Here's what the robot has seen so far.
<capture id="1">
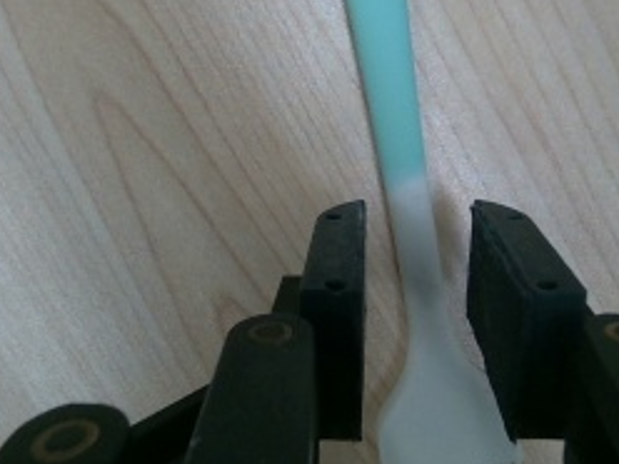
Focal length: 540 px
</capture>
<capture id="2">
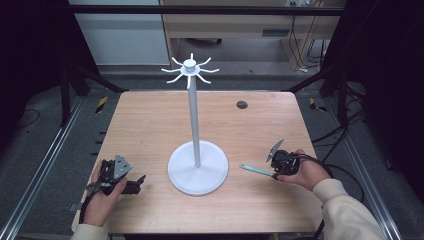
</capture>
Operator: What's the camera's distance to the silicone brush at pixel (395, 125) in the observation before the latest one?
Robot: About 11.4 centimeters.
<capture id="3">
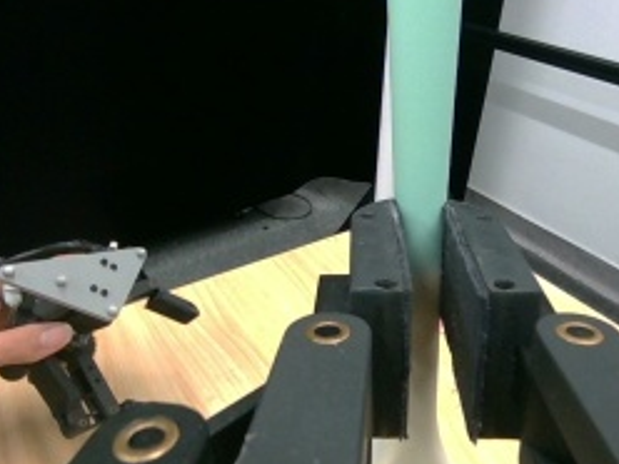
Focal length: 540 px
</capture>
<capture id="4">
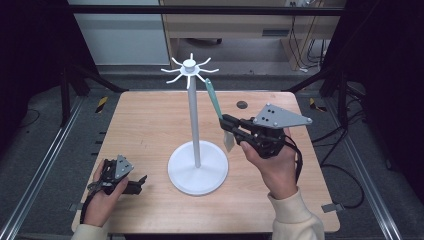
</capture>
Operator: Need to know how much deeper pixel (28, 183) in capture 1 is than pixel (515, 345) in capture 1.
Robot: About 4.7 centimeters.
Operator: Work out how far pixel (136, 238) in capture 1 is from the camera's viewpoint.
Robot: About 12.1 centimeters.
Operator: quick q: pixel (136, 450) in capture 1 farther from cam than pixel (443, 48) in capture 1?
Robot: Nope.
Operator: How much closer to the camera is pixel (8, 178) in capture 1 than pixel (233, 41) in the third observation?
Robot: 128.5 centimeters.
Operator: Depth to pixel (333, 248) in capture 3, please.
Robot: About 69.0 centimeters.
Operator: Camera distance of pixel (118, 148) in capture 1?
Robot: About 11.9 centimeters.
